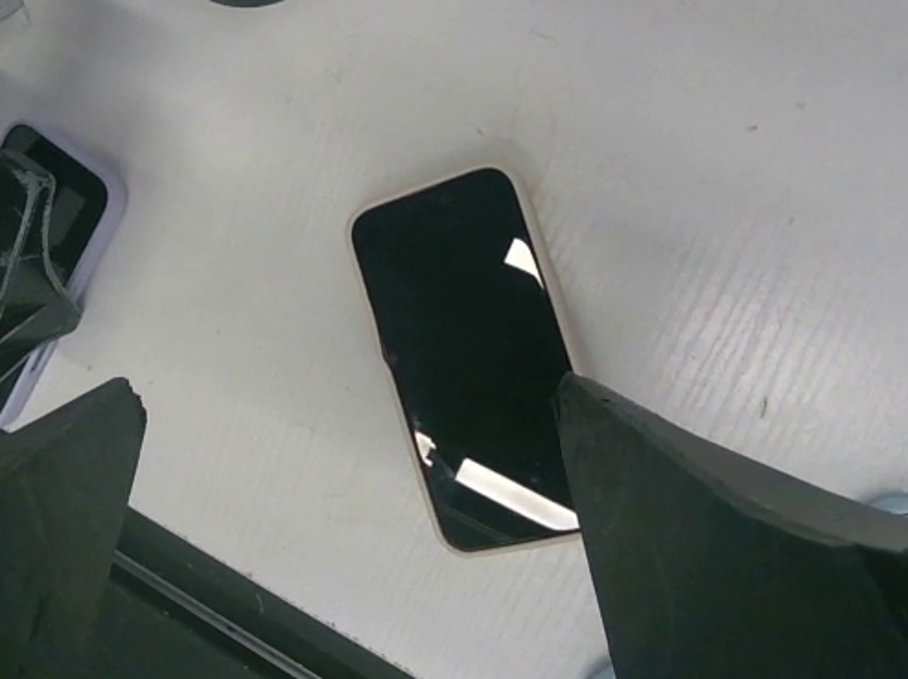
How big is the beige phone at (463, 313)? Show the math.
Physical size ~ 14.7 cm
Edges: (426, 187), (532, 541)
Size in pixels = sqrt((532 - 426)**2 + (541 - 187)**2) = 370 px
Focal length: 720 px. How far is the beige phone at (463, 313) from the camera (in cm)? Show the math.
Depth = focal length * physical size / size in pixels = 720 * 14.7 / 370 = 28.6 cm
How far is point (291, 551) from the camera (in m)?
0.33
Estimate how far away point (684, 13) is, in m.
0.26
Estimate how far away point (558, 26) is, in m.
0.28
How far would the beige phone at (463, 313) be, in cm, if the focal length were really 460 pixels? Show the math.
Depth = focal length * physical size / size in pixels = 460 * 14.7 / 370 = 18.3 cm
